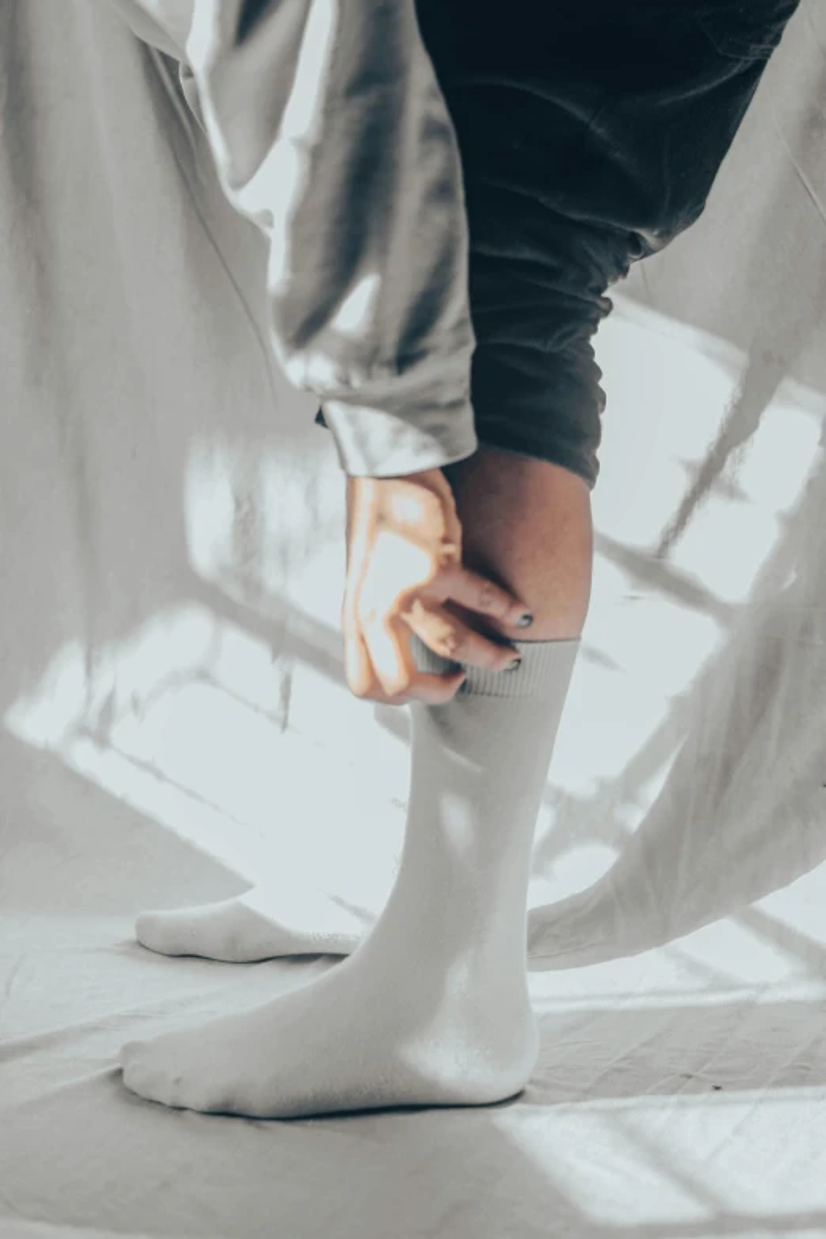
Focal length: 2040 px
Compute the norm of the vector from the white sock at (416,943) to the ribbed sock cuff at (511,684).
(A) 0.3 m
(B) 0.9 m
(C) 0.5 m
(D) 0.2 m
(D) 0.2 m
longest dimension the ribbed sock cuff at (511,684)
(A) 0.2 m
(B) 0.1 m
(B) 0.1 m
Ranking the white sock at (416,943) and the shirt cuff at (399,439) by distance from the camera, which comes out farther?
(A) the shirt cuff
(B) the white sock
(B) the white sock
